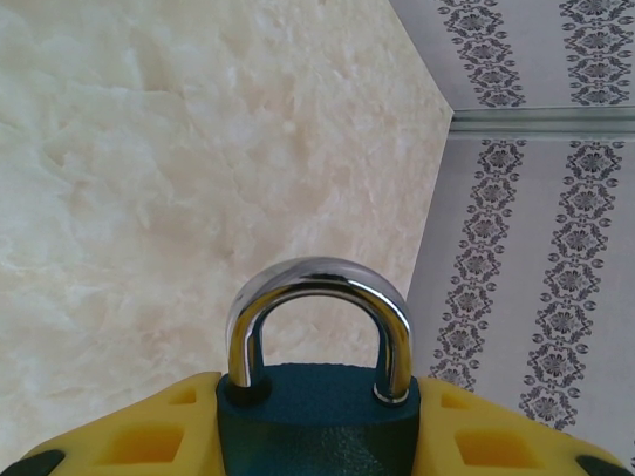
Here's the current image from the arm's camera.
The distance from the camera to the surface at (473, 59) comes out to 25 inches.
Along the camera's viewing axis, the surface at (60, 97) is 10 inches out.
From where the picture was taken, the surface at (444, 417) is about 3 inches away.
Between the surface at (554, 130) and the surface at (558, 63), the lens is nearest to the surface at (558, 63).
For the surface at (326, 20) versus the surface at (519, 277), closer to the camera is the surface at (326, 20).
The vector from the surface at (326, 20) to the surface at (558, 63) has a length of 14 inches.
